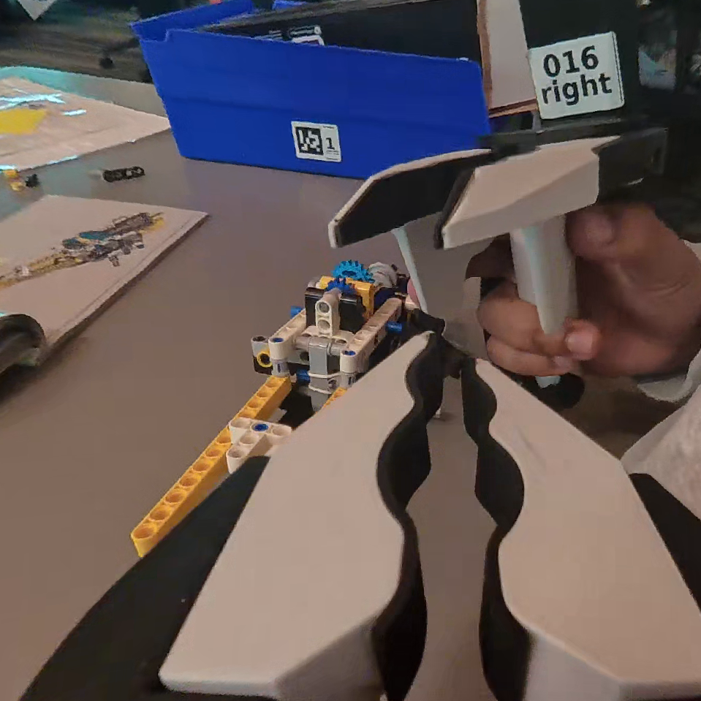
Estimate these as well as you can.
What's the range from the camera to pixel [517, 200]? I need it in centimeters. 15.3 centimeters.
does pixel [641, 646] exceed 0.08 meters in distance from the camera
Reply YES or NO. NO.
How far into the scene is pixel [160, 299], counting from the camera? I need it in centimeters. 38.7 centimeters.
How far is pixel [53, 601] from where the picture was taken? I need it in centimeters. 22.0 centimeters.
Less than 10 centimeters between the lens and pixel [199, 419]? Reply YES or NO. NO.
